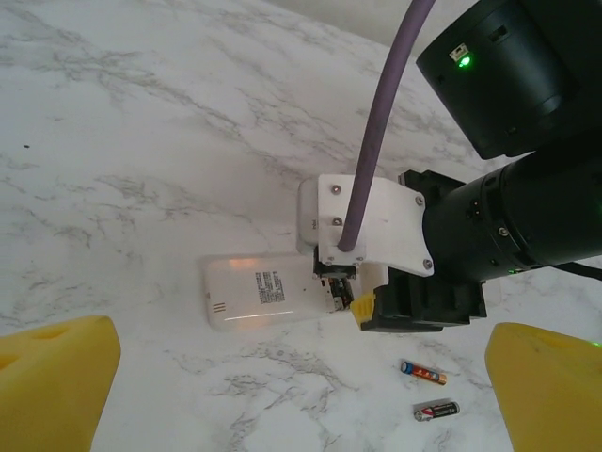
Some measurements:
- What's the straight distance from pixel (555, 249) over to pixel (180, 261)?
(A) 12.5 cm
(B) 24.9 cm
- B
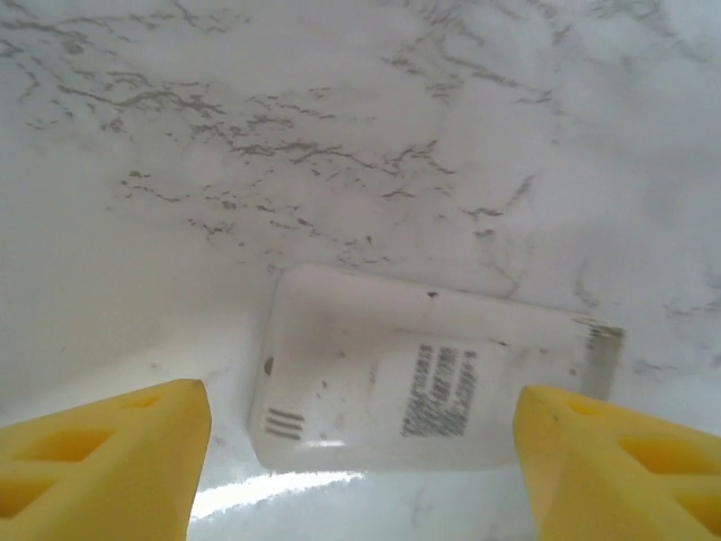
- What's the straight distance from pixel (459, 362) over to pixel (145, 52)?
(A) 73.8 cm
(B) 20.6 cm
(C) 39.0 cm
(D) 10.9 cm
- D
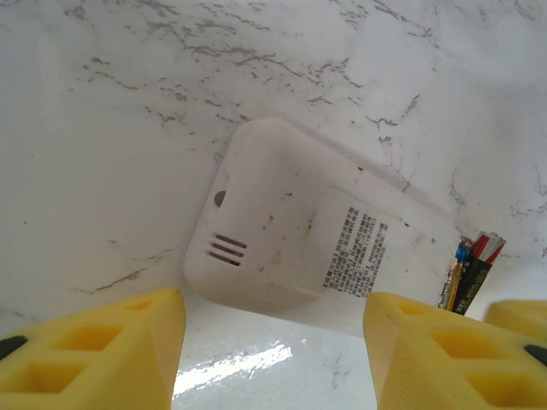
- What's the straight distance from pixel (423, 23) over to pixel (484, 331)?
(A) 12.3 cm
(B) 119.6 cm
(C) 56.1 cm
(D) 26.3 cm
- A
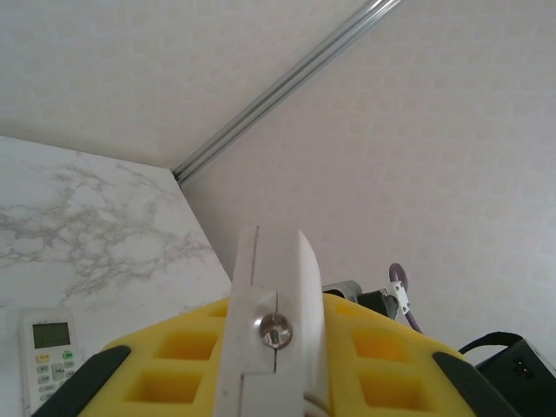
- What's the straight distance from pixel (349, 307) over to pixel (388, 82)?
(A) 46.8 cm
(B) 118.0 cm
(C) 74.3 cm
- C
